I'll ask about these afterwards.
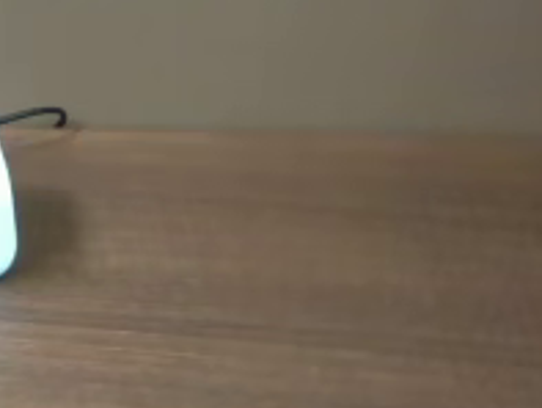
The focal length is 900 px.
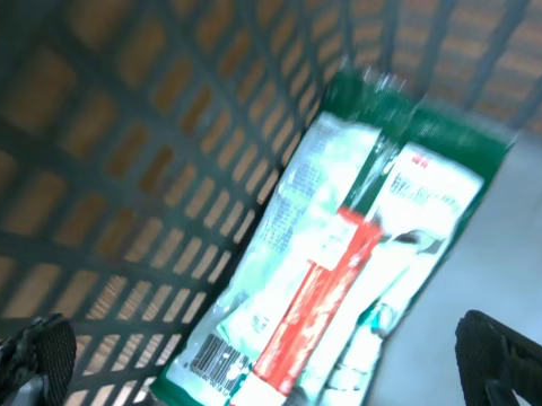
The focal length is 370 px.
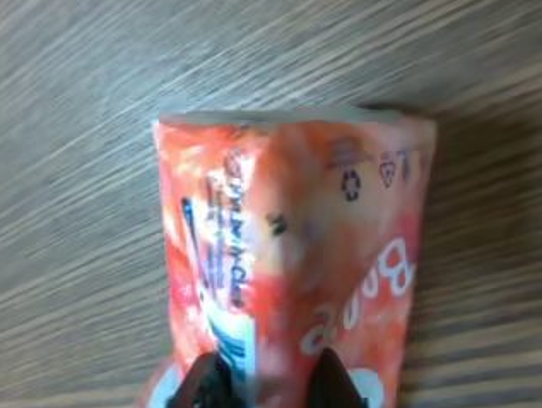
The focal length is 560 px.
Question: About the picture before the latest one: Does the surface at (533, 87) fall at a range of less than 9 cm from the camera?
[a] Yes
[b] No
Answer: b

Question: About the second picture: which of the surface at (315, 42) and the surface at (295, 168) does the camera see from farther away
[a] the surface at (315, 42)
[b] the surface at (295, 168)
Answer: b

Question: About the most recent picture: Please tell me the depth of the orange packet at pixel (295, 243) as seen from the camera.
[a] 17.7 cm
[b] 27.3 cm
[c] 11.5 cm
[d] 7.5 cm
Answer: d

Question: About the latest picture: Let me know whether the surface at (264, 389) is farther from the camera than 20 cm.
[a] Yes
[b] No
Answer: b

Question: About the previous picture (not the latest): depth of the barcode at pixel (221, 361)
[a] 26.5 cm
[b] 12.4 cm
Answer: a

